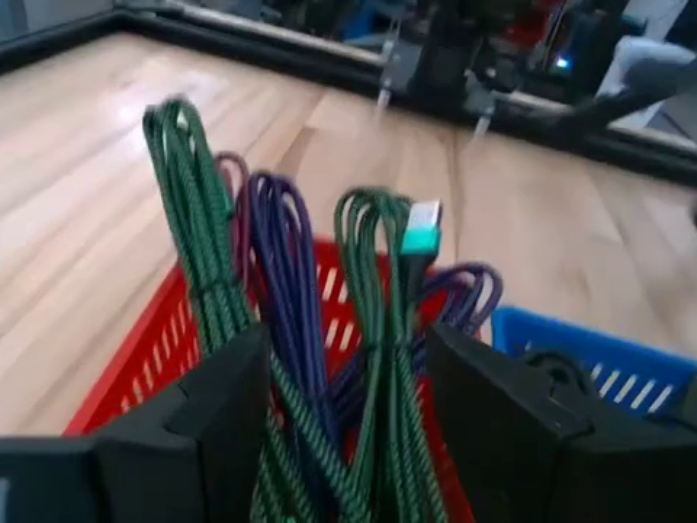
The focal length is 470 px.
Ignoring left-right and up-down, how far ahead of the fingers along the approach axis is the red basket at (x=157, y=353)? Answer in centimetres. around 4.0 cm
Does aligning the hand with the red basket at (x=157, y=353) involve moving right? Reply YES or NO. NO
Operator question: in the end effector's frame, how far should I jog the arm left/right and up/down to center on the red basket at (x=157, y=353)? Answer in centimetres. left by 6.0 cm / down by 2.5 cm
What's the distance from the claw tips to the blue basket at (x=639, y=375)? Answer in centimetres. around 14.2 cm
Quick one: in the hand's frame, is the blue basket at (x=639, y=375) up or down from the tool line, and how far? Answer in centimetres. down by 4.7 cm
